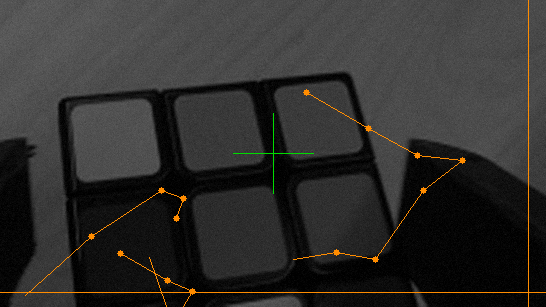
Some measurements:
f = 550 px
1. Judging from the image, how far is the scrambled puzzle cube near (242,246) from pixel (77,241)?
2.7 cm
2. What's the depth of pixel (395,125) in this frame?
17.7 cm
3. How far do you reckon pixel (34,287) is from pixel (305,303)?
7.8 cm
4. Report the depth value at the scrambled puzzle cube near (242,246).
9.3 cm
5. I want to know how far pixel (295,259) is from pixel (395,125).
9.2 cm
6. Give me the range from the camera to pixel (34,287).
13.3 cm
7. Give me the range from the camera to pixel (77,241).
8.7 cm
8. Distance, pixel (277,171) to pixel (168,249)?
2.4 cm
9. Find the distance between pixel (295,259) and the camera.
9.5 cm
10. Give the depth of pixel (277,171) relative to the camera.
10.0 cm
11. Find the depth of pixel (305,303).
9.3 cm
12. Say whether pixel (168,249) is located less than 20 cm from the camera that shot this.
yep
